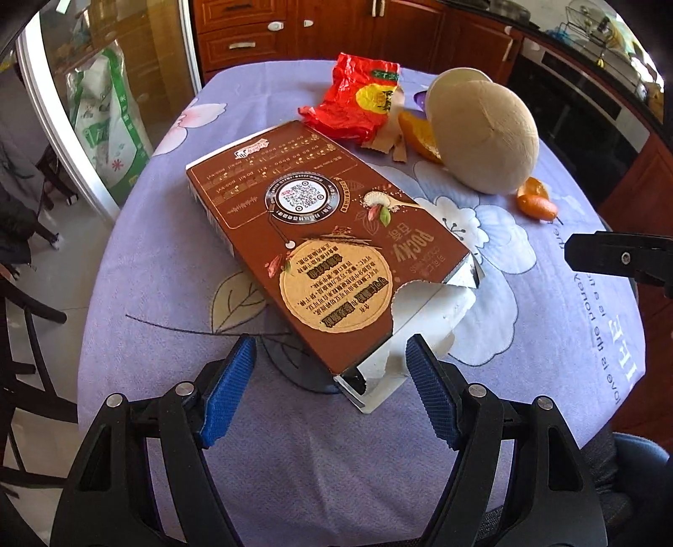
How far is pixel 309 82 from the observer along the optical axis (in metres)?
0.297

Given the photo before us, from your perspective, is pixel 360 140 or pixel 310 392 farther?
pixel 360 140

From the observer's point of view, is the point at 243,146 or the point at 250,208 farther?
the point at 243,146

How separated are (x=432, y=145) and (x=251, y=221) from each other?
17.0 cm

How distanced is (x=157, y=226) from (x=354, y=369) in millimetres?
166

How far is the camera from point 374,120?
0.687 feet

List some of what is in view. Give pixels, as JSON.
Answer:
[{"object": "glass sliding door", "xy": [63, 110]}, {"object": "built-in oven", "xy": [580, 112]}, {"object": "wire dish rack", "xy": [589, 30]}, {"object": "large green-and-white sack", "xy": [114, 121]}, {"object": "dark chair", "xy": [25, 335]}]

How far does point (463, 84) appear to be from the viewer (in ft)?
0.480

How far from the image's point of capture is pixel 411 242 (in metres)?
0.131

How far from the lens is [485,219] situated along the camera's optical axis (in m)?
0.178

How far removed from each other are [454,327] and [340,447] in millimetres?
84

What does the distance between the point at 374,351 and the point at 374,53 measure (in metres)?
1.425

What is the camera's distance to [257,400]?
0.111 m

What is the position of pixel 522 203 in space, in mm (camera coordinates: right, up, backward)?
(176, 64, -181)

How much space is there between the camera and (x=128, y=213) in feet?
0.539

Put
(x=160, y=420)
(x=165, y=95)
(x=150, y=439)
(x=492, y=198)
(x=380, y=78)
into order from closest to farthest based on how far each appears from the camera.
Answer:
(x=160, y=420), (x=150, y=439), (x=492, y=198), (x=380, y=78), (x=165, y=95)

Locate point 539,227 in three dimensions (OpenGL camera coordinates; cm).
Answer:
(20.2, 4.4, -18.4)

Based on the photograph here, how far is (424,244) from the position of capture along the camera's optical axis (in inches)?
5.18
